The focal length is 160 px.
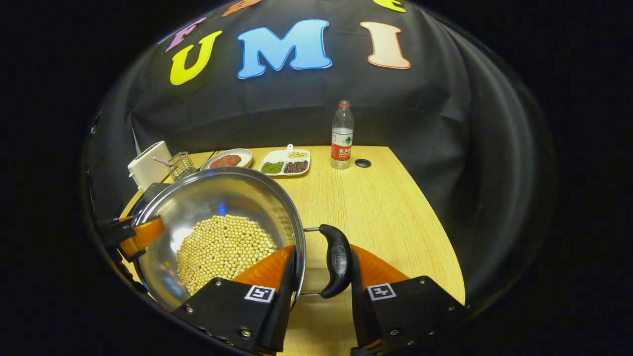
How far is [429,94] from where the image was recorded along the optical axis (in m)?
0.409

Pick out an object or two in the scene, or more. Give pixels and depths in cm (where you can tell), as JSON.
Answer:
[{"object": "water bottle", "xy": [341, 136]}, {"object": "pot", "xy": [217, 193], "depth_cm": 22.0}]

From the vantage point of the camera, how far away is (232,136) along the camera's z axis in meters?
0.602

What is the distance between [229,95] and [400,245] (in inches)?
30.54

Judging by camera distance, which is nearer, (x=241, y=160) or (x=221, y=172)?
(x=221, y=172)

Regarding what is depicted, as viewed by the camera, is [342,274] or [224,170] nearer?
[342,274]

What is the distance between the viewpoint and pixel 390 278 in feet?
0.240

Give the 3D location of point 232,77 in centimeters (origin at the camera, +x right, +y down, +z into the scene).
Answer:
(-33.6, -46.4, 42.2)

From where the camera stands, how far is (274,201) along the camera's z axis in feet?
0.586

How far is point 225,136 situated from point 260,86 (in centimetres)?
30.2

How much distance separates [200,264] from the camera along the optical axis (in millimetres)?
146

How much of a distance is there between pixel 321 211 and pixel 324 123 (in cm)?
38.4

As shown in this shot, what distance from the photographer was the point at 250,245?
182 millimetres

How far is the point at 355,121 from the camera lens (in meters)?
0.544

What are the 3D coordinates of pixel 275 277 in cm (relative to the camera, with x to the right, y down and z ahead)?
(-2.7, 7.0, 8.2)

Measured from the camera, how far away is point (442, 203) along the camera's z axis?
0.599 metres

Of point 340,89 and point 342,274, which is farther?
point 340,89

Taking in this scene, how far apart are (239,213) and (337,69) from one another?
56.2 cm
